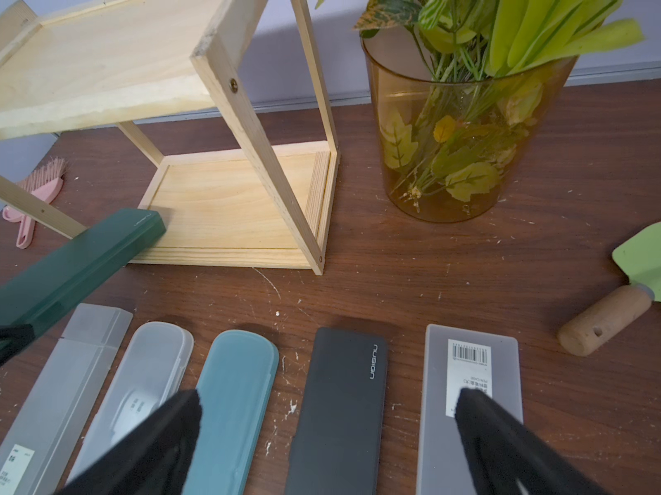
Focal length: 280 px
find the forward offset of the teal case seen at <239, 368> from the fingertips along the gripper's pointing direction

about 14.1 cm

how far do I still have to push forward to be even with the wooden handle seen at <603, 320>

about 11.0 cm

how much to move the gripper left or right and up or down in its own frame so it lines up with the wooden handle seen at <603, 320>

right by 22.5 cm, down by 5.7 cm

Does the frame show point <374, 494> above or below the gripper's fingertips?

below

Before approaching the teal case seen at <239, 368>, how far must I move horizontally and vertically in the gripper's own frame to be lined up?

left by 7.8 cm, down by 14.4 cm

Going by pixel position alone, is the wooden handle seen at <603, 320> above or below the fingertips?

above

